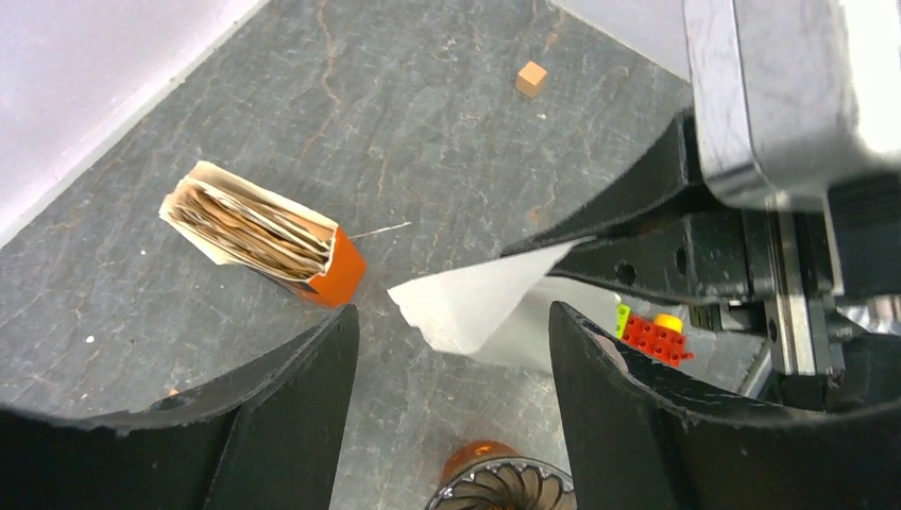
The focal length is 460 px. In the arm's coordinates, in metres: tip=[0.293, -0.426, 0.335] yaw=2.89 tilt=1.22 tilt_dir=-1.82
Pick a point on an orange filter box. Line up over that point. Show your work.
Orange filter box: pixel (254, 231)
Going straight down, the gripper lands at: (454, 383)
Error right in the image ~ -0.162 m
Error up in the image ~ 0.110 m
Image right, in the arm's axes = (cos(yaw), sin(yaw)) = (cos(2.89), sin(2.89)) = (-0.969, 0.249)
Image up, in the arm's axes = (-sin(yaw), cos(yaw)) = (-0.249, -0.969)
Move = error right * image right + error up * image up = -0.162 * (-0.969, 0.249) + 0.110 * (-0.249, -0.969) = (0.130, -0.147) m
Target = tip + move = (0.293, -0.426) + (0.130, -0.147) = (0.423, -0.573) m
Distance to move = sqrt(0.130**2 + (-0.147)**2) = 0.196 m
Lined up before moving (within 0.02 m)? 0.196 >= 0.02, so no
